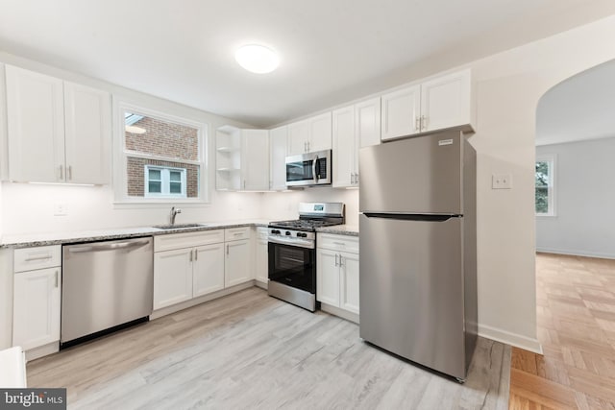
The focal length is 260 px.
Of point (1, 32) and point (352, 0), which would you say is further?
point (1, 32)

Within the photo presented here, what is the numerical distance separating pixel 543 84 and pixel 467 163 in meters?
1.00

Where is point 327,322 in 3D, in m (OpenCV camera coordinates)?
(0.20, 1.22, 2.70)

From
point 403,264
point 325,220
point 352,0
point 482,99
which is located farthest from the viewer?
point 325,220

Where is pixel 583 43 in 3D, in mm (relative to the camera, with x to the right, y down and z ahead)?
(2094, -1224, 1971)

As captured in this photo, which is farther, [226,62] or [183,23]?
[226,62]

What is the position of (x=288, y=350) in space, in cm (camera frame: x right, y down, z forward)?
(-16, 122, 218)

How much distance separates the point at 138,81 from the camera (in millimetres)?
2785

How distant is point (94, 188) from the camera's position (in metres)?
2.79

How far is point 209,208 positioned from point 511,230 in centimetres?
357

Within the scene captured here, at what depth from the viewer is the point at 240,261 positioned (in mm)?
3512

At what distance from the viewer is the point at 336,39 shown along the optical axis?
2.09 m

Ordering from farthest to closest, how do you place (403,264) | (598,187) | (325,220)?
1. (598,187)
2. (325,220)
3. (403,264)

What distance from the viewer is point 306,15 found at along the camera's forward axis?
1.83 meters

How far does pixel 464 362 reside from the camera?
1759mm

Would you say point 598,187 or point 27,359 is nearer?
point 27,359

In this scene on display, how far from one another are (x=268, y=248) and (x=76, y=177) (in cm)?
209

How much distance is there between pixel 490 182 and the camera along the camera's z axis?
7.69 feet

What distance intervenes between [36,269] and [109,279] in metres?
0.50

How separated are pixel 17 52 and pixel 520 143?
4.41 metres

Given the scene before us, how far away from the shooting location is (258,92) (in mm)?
3082

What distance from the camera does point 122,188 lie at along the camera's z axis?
299 centimetres

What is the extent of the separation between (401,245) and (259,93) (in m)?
2.37
